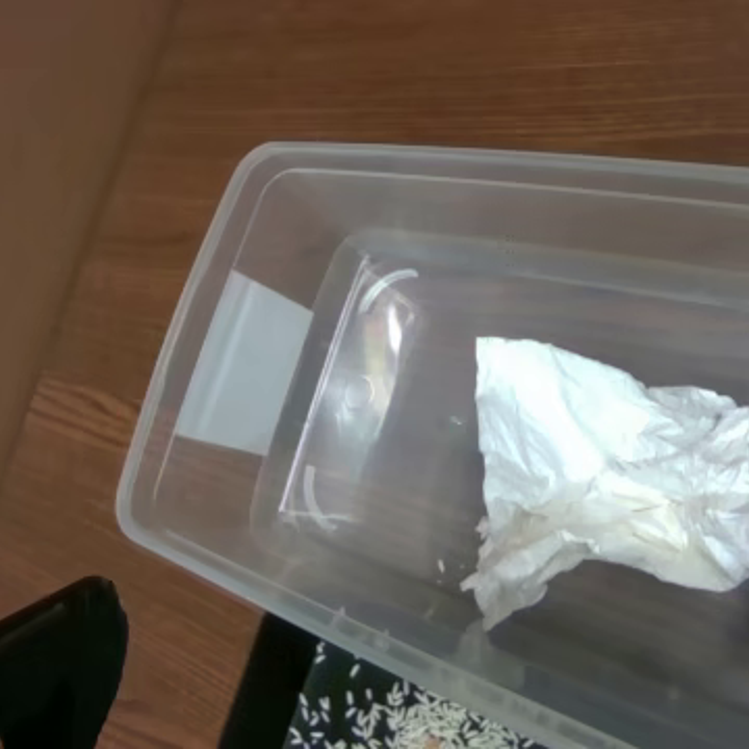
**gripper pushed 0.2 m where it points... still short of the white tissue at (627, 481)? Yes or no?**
no

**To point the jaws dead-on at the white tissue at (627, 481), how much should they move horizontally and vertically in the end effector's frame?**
0.071 m to the right; 0.084 m down

